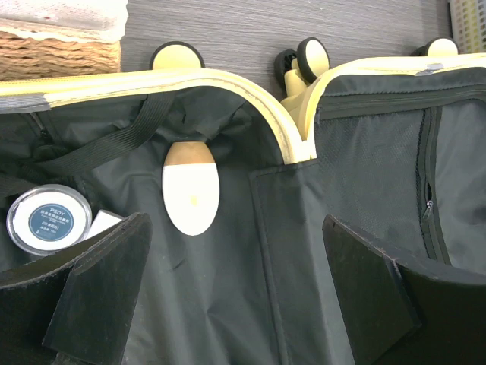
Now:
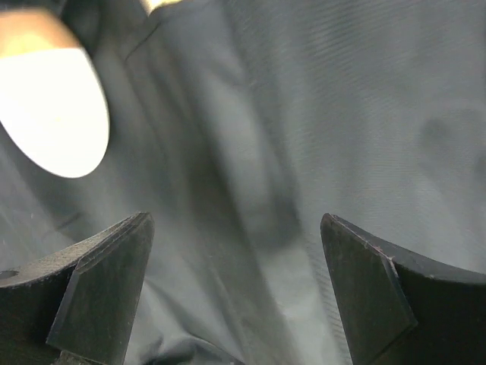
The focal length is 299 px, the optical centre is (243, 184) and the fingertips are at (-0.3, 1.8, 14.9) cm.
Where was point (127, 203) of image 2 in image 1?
[215, 258]
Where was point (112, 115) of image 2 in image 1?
[221, 202]
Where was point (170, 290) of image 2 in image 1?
[230, 324]
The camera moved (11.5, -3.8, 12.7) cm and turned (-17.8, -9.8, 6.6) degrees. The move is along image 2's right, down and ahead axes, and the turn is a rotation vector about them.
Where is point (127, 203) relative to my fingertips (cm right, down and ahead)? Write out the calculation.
Match in image 1: (215, 258)
Lens distortion: small
Corrected for the turn = (215, 258) rotated by (17.8, 9.8, -6.6) degrees = (270, 163)
Shift in x = 270 − 127 = 143 px
Pixels from centre = 270 − 243 = 27 px
Depth = (focal length × move right − pixels from centre × move ahead) / shift = (299 × 11.5 − 27 × 12.7) / 143 = (3438.5 − 342.9) / 143 = 3095.6 / 143 = 21.6 cm
Right of the camera = (x − centre x) × depth / focal length = (127 − 243) × 21.6 / 299 = -8.4 cm
Down from the camera = (y − centre y) × depth / focal length = (203 − 184) × 21.6 / 299 = 1.4 cm
From the fingertips = (right, down, depth) − fingertips = (-8.4, 1.4, 21.6) − (-0.3, 1.8, 14.9) = (-8.1, -0.4, 6.7) cm
Between the fingers? no
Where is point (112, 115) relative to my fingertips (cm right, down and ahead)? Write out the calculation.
Match in image 1: (221, 202)
Lens distortion: small
Corrected for the turn = (221, 202) rotated by (17.8, 9.8, -6.6) degrees = (269, 107)
Shift in x = 269 − 112 = 157 px
Pixels from centre = 269 − 243 = 26 px
Depth = (focal length × move right − pixels from centre × move ahead) / shift = (299 × 11.5 − 26 × 12.7) / 157 = (3438.5 − 330.2) / 157 = 3108.3 / 157 = 19.8 cm
Right of the camera = (x − centre x) × depth / focal length = (112 − 243) × 19.8 / 299 = -8.7 cm
Down from the camera = (y − centre y) × depth / focal length = (115 − 184) × 19.8 / 299 = -4.6 cm
From the fingertips = (right, down, depth) − fingertips = (-8.7, -4.6, 19.8) − (-0.3, 1.8, 14.9) = (-8.4, -6.4, 4.9) cm
Between the fingers? no
